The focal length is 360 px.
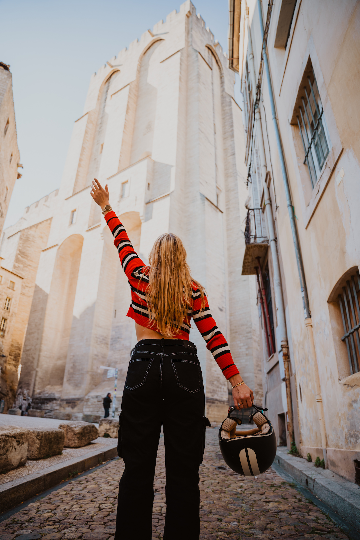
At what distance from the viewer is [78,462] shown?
467 centimetres

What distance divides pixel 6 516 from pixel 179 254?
7.96 feet

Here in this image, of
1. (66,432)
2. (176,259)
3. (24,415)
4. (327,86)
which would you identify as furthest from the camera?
(24,415)

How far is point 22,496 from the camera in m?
3.15

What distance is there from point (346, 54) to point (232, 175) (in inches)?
890

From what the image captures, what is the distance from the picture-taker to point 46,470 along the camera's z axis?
390cm

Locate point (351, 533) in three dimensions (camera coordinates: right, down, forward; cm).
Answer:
(115, 176, 243)

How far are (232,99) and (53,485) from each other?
30.5 metres

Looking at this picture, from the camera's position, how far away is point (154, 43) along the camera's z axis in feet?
101

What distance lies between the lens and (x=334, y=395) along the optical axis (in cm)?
428

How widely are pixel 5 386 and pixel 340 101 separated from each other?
961 inches

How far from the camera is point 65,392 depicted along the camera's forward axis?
19609mm

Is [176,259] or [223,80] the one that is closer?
[176,259]

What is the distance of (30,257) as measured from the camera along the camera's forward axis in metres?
27.5

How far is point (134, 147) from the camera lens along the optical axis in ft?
89.7

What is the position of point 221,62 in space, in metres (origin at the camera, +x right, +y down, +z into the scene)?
(3.45, -17.46, 30.45)

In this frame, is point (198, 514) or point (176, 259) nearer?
point (198, 514)

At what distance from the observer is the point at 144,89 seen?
2941 centimetres

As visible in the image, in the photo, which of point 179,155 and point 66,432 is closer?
point 66,432

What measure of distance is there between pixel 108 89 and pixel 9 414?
28.2 meters

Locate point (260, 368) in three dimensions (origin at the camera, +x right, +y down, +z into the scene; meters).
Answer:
(4.58, 5.60, 20.53)

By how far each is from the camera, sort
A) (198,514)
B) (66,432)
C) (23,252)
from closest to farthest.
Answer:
(198,514), (66,432), (23,252)

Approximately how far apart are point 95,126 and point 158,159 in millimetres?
11216
